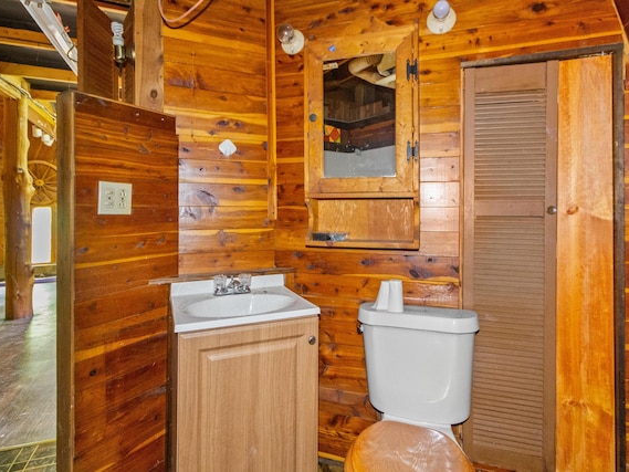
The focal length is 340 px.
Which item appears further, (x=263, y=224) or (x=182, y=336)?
(x=263, y=224)

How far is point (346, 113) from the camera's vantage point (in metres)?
1.49

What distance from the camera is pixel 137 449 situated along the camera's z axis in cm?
124

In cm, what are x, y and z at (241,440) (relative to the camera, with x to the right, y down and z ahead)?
(-25, 69, 114)

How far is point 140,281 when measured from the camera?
1268 millimetres

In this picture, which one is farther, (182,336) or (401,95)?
(401,95)

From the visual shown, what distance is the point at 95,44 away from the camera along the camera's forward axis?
4.36ft

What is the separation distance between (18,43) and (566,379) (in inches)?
174

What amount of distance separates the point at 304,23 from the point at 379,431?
1.67 meters

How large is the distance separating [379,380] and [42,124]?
563 cm

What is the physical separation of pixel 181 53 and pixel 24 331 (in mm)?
3492

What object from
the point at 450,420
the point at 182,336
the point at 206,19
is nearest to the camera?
the point at 182,336

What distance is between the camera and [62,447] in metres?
1.04

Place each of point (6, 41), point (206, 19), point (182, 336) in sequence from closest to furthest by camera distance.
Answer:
point (182, 336)
point (206, 19)
point (6, 41)

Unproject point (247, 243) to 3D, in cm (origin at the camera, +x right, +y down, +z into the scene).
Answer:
(-32, 4, 159)

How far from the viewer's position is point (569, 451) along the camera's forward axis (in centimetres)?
132

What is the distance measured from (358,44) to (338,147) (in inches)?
17.1

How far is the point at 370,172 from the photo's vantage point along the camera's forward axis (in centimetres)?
146

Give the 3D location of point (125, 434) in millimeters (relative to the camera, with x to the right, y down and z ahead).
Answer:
(-674, 708, 1188)

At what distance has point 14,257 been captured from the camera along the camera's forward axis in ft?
12.0

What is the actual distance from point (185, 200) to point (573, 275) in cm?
157

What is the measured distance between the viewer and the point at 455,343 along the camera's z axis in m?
1.24

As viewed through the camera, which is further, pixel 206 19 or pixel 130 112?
pixel 206 19
